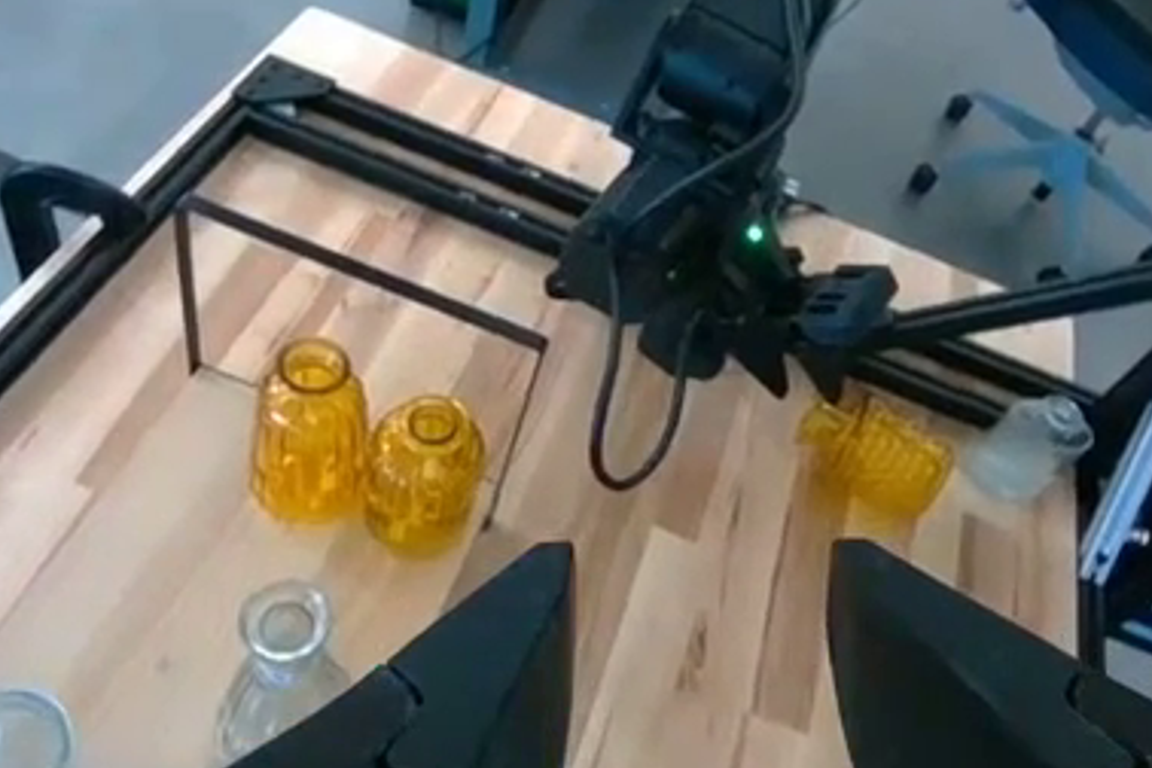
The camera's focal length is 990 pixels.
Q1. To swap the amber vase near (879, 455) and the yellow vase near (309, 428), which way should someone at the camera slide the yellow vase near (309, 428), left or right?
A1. right

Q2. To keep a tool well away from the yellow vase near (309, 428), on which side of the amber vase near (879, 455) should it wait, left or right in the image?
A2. right

